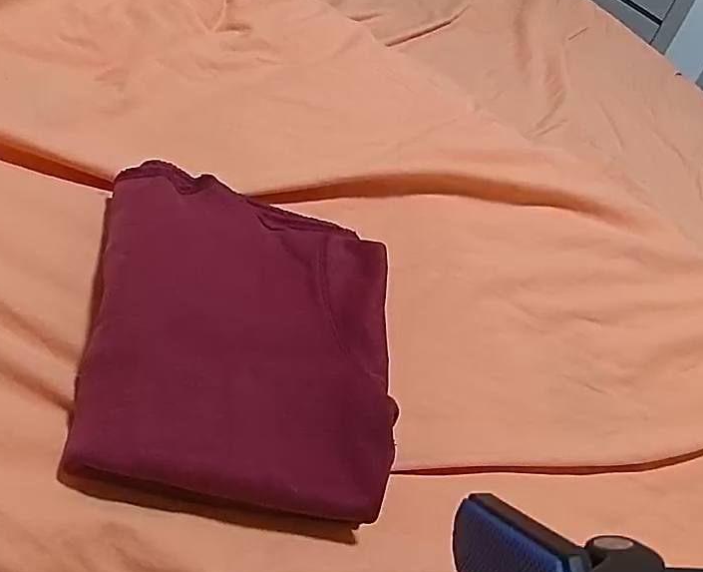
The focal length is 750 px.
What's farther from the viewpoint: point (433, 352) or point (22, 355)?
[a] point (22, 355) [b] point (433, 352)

[b]

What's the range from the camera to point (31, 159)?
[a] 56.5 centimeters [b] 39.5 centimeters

[a]

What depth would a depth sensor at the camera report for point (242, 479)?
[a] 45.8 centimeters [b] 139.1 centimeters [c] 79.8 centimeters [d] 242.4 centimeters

[a]

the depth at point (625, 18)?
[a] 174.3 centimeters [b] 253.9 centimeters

[b]

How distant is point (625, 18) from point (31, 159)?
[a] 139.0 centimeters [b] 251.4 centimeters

[b]

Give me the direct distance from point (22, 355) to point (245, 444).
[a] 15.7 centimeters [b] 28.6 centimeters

[a]

